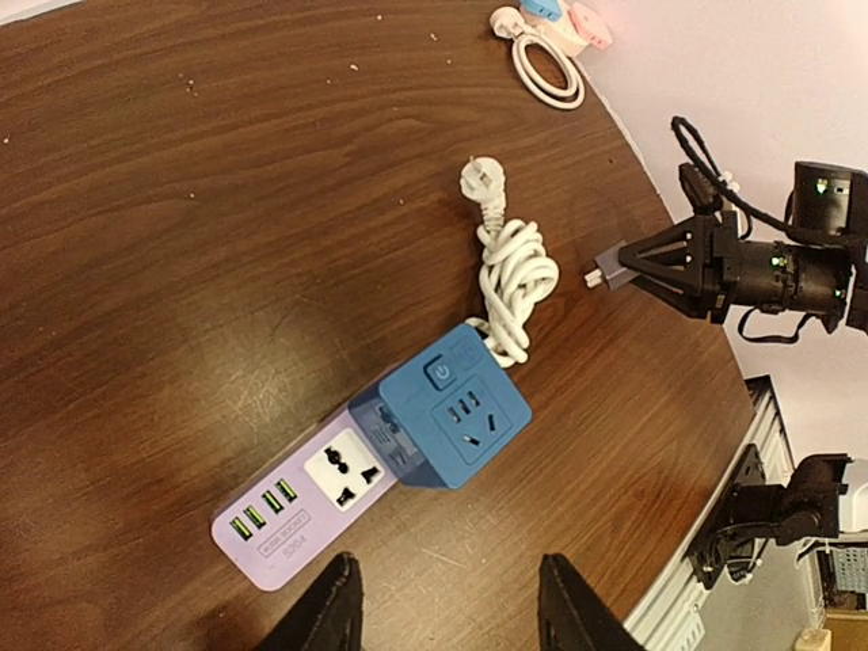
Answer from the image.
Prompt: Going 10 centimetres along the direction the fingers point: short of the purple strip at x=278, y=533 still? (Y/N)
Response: N.

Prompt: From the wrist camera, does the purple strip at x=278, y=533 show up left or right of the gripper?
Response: Left.

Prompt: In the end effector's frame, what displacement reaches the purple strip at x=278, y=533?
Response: 8.7 centimetres to the left, 8.9 centimetres down, 8.4 centimetres forward.

